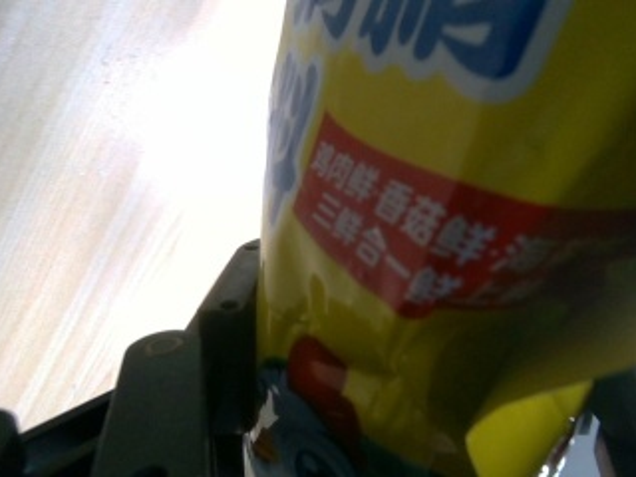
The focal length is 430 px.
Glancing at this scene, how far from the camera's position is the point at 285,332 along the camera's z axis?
0.234 feet

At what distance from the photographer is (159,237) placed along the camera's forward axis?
265 millimetres

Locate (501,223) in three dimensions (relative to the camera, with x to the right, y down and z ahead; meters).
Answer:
(0.020, -0.002, 0.046)

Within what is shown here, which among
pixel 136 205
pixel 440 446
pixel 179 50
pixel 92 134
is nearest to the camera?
pixel 440 446

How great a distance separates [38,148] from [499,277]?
0.17m

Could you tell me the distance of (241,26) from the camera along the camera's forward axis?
24.0 centimetres

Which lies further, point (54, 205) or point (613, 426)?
point (54, 205)

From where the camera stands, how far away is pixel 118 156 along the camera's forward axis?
0.665ft

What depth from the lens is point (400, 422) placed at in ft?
0.20

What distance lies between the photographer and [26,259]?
0.605 ft

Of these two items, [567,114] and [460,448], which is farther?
[460,448]

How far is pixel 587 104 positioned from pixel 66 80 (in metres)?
0.17

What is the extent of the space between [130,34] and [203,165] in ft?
0.33

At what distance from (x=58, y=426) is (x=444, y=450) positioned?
59 mm

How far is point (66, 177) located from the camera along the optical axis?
0.18 meters

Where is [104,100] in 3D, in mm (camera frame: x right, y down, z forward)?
(-87, -57, 181)

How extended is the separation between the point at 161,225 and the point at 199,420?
220 millimetres

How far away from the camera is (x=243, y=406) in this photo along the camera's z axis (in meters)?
0.08

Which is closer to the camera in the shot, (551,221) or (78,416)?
(551,221)

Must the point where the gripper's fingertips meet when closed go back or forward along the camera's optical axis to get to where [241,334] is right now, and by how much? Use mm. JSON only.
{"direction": "back", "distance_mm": 30}

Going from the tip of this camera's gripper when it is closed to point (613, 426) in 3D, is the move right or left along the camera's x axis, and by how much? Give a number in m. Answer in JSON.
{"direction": "right", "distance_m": 0.032}

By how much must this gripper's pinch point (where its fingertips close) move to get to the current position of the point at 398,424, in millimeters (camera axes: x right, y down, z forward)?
(-4, 18, -51)

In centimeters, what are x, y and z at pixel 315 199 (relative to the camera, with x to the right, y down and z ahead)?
(0.0, -0.5, 6.0)

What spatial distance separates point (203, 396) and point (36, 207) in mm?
153

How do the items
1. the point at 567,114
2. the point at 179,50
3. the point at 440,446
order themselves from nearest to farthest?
the point at 567,114 → the point at 440,446 → the point at 179,50

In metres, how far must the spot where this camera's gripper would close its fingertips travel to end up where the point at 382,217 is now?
0.06

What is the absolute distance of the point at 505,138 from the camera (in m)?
0.04
